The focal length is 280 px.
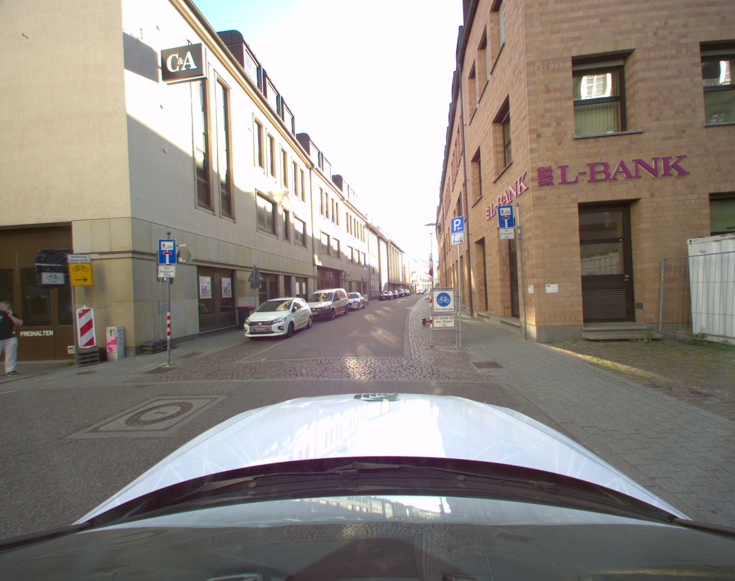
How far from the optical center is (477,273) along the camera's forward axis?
12.8m

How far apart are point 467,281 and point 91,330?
15589mm

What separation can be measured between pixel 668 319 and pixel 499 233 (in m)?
4.56

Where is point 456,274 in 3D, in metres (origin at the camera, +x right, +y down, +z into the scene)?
(6.59, -1.14, 21.62)

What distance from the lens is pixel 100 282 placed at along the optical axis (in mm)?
7985

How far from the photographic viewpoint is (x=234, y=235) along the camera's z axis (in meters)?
12.7

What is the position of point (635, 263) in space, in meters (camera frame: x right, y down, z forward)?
(6.89, -0.65, 7.22)

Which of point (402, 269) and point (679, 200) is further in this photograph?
point (402, 269)

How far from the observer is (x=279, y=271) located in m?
17.0

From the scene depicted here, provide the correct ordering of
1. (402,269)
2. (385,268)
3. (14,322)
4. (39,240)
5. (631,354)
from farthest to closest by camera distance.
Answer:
(402,269) > (385,268) > (39,240) > (14,322) > (631,354)

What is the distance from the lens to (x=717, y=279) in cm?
589

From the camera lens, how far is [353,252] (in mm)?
35167

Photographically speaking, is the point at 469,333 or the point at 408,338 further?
the point at 469,333

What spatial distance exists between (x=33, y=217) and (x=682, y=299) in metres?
18.0

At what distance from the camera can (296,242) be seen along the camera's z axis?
19.9 m

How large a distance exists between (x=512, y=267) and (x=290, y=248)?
13999mm

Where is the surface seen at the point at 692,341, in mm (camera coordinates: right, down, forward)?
(7224, 1165, 6217)

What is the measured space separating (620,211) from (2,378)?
15.8 meters

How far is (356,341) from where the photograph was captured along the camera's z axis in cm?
834

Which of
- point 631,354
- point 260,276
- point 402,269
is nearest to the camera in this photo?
point 631,354

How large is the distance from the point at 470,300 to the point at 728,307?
402 inches

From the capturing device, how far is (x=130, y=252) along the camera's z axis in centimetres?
793
